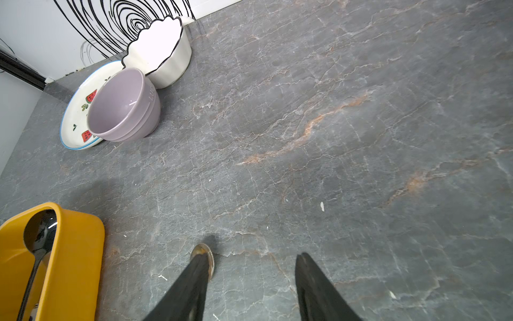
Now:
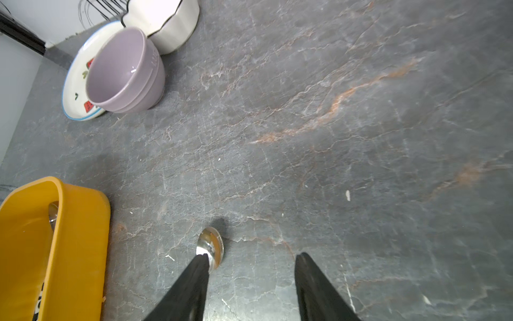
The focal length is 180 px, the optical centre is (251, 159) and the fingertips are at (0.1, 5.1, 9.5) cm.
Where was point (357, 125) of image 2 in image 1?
[326, 145]
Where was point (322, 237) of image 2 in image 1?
[303, 245]
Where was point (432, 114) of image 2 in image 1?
[384, 135]
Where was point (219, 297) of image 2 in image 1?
[211, 313]
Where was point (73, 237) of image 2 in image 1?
[68, 261]
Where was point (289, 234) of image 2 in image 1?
[273, 245]
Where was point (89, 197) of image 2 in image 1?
[85, 221]
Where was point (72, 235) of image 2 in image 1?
[66, 259]
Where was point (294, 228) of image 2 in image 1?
[278, 239]
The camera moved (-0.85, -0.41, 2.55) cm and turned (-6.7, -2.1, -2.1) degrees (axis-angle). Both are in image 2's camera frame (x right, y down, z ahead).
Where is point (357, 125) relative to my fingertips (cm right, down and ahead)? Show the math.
Same point in image 1: (326, 145)
Lens distortion: small
With the camera's turn undone = (326, 145) rotated by (6.7, 2.1, 2.1) degrees = (336, 126)
Parallax in x = 336 - 357 = -21 px
Pixels from centre = 336 - 251 = 85 px
Depth = (focal length · move right - pixels from centre · move ahead) / parallax = (180 · (-0.85) - 85 · 2.55) / (-21) = (-153 - 216.75) / (-21) = -369.75 / (-21) = 17.6 cm
Right of the camera ≈ 10.4 cm
Down from the camera ≈ -3.1 cm
From the fingertips = (right, down, depth) - fingertips = (10.4, -3.1, 17.6) - (0.1, 5.1, 9.5) = (10.3, -8.2, 8.1) cm
Between the fingers? no
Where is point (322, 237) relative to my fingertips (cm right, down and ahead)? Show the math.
Same point in image 1: (303, 245)
Lens distortion: small
With the camera's turn undone = (303, 245) rotated by (6.7, 2.1, 2.1) degrees = (305, 223)
Parallax in x = 305 - 322 = -17 px
Pixels from centre = 305 - 251 = 54 px
Depth = (focal length · move right - pixels from centre · move ahead) / parallax = (180 · (-0.85) - 54 · 2.55) / (-17) = (-153 - 137.7) / (-17) = -290.7 / (-17) = 17.1 cm
Right of the camera ≈ 6.8 cm
Down from the camera ≈ 6.9 cm
From the fingertips = (right, down, depth) - fingertips = (6.8, 6.9, 17.1) - (0.1, 5.1, 9.5) = (6.7, 1.8, 7.6) cm
Between the fingers? no
